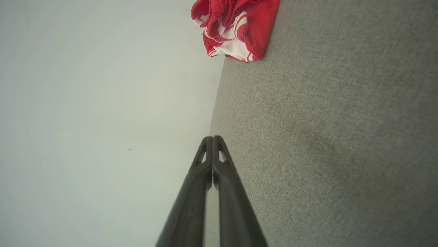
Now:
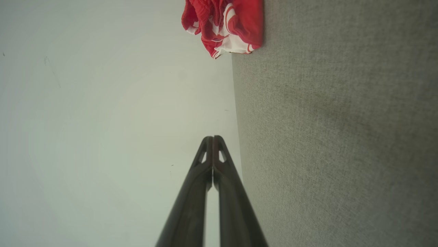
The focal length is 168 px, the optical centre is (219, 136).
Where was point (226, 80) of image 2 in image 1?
[212, 81]
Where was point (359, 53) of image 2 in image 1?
[341, 88]
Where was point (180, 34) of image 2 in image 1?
[182, 21]
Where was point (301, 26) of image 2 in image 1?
[301, 54]
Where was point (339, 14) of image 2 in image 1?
[335, 54]
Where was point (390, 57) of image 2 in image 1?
[363, 98]
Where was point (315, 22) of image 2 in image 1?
[314, 54]
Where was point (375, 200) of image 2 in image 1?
[323, 209]
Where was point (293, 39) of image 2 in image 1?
[291, 62]
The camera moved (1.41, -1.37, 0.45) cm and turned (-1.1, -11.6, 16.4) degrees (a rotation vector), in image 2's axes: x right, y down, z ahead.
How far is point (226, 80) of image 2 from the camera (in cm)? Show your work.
Same point in image 1: (212, 81)
Lens distortion: small
Corrected for the turn = (212, 81) rotated by (1.1, 11.6, -16.4) degrees = (230, 77)
Parallax in x = 230 - 226 = 4 px, too small to triangulate
Depth by eye ~ 54.3 cm
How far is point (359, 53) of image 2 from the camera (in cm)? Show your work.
Same point in image 1: (341, 88)
Lens distortion: too large to triangulate
Depth by eye ~ 8.6 cm
